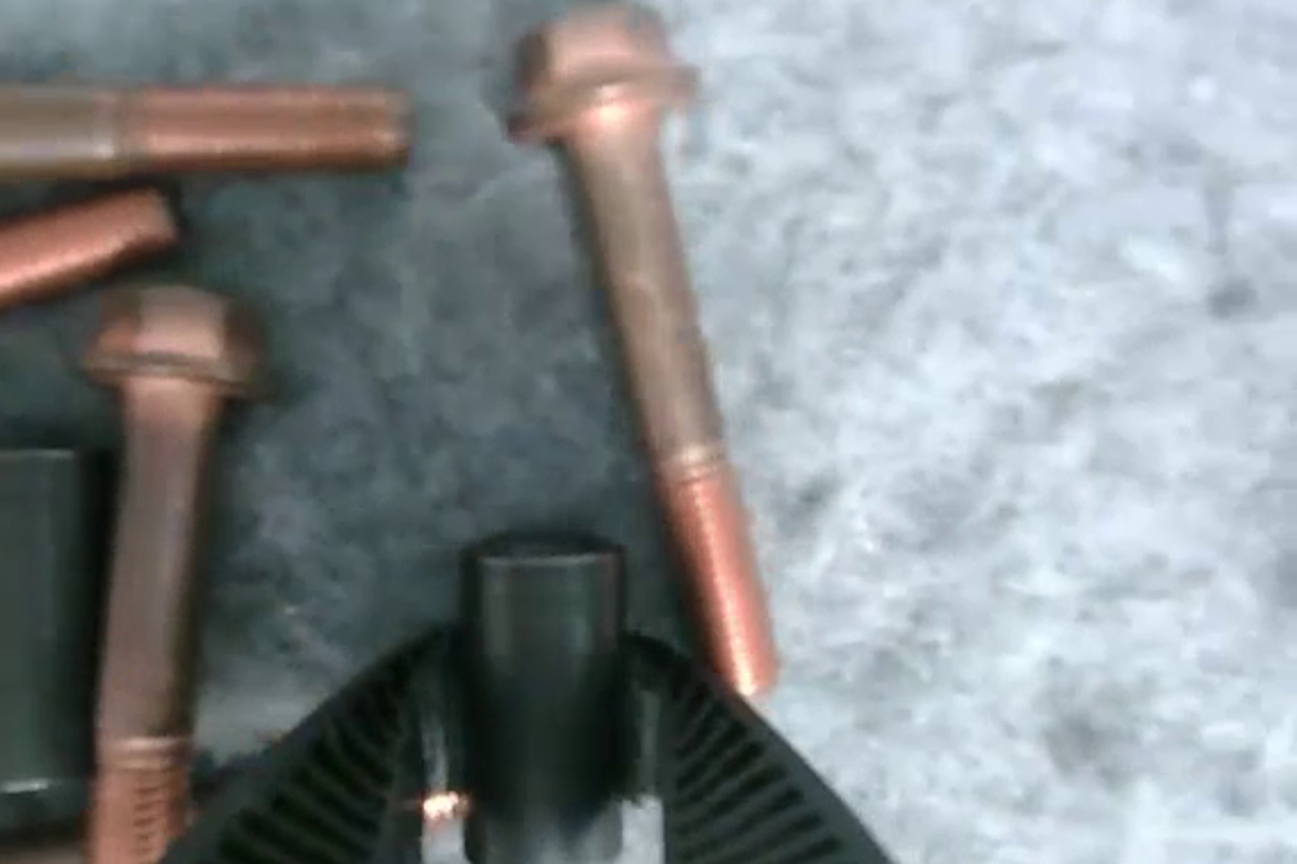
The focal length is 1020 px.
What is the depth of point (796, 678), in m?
0.119
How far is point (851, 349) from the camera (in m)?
0.115
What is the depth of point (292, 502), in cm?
11.5
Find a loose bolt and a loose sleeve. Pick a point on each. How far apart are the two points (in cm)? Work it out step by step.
Loose bolt: at (646, 336), depth ≈ 10.5 cm
Loose sleeve: at (3, 612), depth ≈ 10.3 cm
Difference in the image plane ≈ 7.0 cm
Depth difference = 10.5 − 10.3 = 0.2 cm
Distance = √(difference in the image plane² + depth difference²) = √(7.0² + 0.2²) = 7.0 cm
